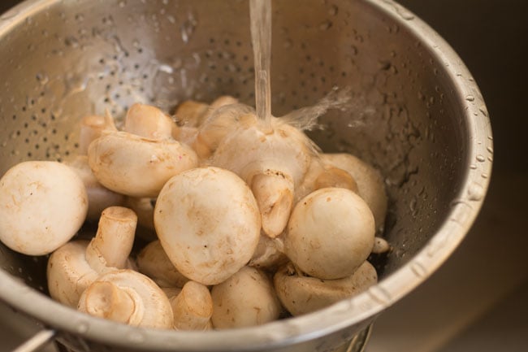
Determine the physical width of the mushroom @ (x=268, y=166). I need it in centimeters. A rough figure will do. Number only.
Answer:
5
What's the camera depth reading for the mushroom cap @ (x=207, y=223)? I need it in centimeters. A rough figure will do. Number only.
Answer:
38
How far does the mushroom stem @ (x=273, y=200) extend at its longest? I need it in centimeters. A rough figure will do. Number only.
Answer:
3
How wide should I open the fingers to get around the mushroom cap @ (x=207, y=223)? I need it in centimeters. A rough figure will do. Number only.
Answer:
4
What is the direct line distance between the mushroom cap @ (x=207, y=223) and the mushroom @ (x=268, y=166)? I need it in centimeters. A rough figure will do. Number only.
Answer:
5
